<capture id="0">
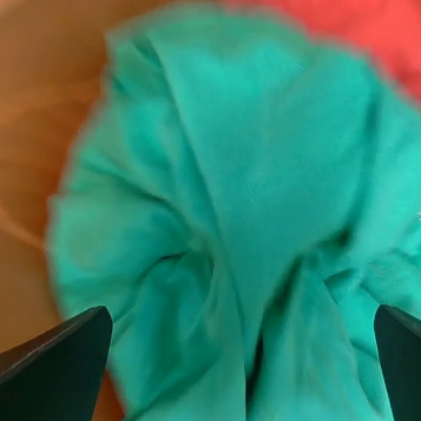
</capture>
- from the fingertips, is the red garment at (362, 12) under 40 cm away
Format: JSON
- {"estimate": true}
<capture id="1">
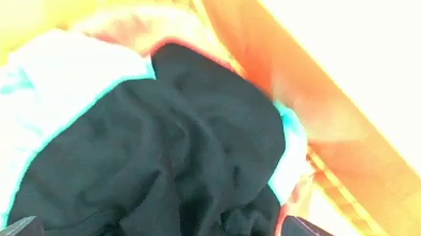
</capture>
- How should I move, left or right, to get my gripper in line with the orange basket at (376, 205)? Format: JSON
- {"estimate": "right"}
